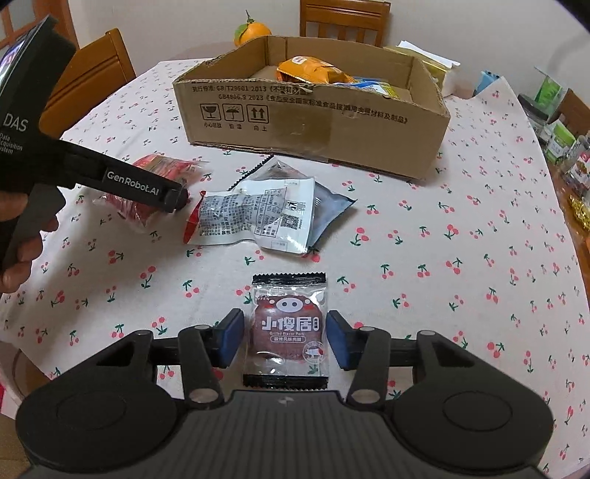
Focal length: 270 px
> Need depth of point <78, 332> from the camera. Roughly is fine. Spell it out.
sixteen centimetres
> Where along the depth axis is point <375, 325>, counting from the camera? Roughly is fine. Spell it out.
sixteen centimetres
> Measure how far point <250, 93> and point <265, 295> are from each other. Roughly is fine. Spell it out.
seventeen centimetres
> Distance from camera to point <161, 200>: does it exceed 24 centimetres? Write 1 for yes and 0 for no.
0
> How far off is point <250, 93> from whoever took this picture? Roughly is fine. Spell it out.
twenty-one centimetres
> Quick one: point <265, 295> or point <232, 380>, which is farther out from the camera?
point <265, 295>
> Can you tell how far point <423, 314> is from the camera? Roughly is fine. Spell it out.
seventeen centimetres
> Kindly provide the distance between point <423, 314> and point <161, 200>. Roughly is fine. Spell it out.
eighteen centimetres
